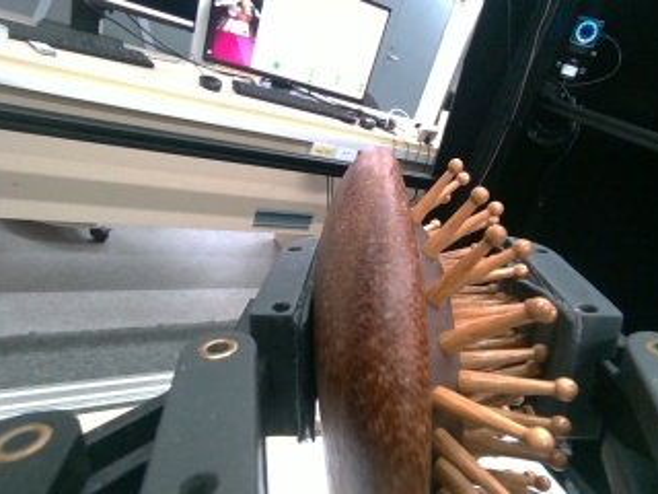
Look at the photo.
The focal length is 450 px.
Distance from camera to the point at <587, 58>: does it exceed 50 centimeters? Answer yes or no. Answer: Yes.
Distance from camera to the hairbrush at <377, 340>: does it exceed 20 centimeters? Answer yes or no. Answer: No.
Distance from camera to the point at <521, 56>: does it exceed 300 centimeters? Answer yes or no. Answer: No.
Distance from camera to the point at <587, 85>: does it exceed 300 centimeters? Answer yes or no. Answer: No.
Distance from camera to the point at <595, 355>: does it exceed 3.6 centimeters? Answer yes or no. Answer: Yes.
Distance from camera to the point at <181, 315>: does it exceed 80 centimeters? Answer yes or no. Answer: Yes.
